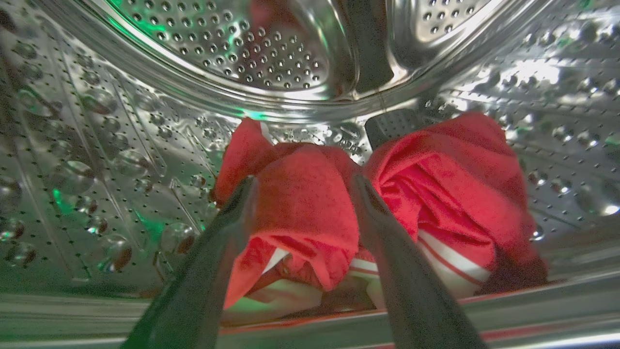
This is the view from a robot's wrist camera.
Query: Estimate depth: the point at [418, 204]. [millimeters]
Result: Approximately 180 millimeters
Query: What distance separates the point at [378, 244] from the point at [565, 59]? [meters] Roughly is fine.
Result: Approximately 0.33 meters
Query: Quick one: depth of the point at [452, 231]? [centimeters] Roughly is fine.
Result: Approximately 17 centimeters
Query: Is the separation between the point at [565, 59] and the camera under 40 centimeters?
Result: Yes
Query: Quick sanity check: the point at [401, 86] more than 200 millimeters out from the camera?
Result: Yes
